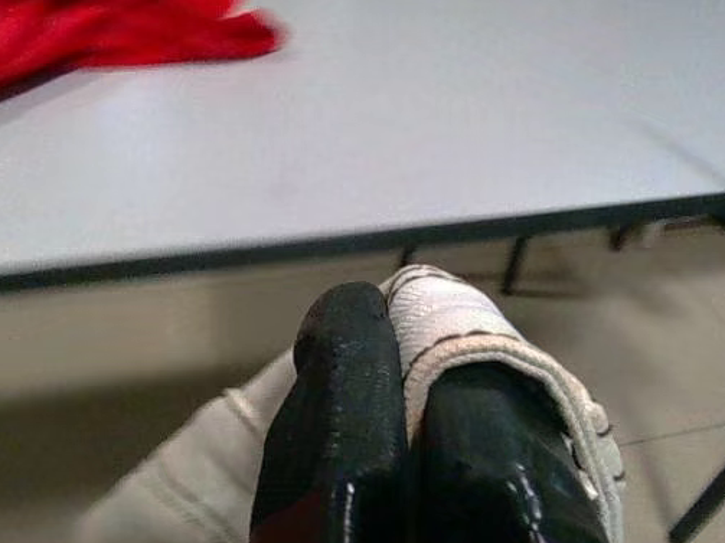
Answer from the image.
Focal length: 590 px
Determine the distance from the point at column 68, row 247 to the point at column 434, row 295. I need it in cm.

25.4 cm

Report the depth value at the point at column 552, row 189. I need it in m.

0.371 m

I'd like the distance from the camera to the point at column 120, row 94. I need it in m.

0.418 m

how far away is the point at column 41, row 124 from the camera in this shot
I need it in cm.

37.0 cm

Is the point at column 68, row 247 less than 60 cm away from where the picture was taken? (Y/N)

Y

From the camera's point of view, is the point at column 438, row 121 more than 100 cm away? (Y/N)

N

